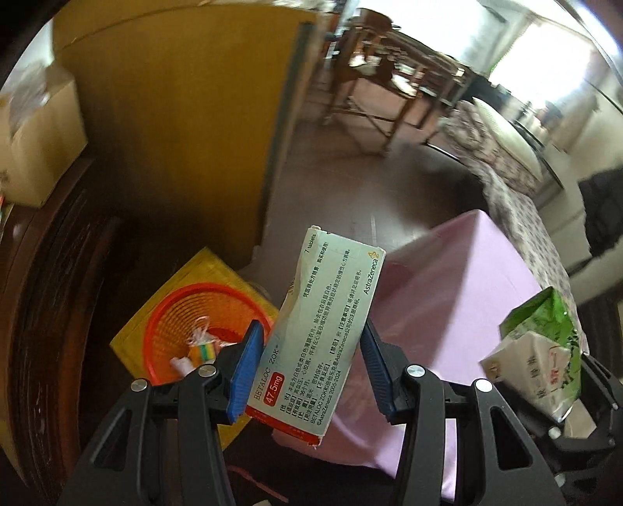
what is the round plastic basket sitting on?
a yellow square surface
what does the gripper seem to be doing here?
picking up or moving a small box
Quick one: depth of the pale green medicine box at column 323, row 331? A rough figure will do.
Around 4 inches
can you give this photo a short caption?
a gripper holds up a small printed box in a dim room with wooden furniture.
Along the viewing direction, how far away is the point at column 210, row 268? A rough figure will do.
Around 22 inches
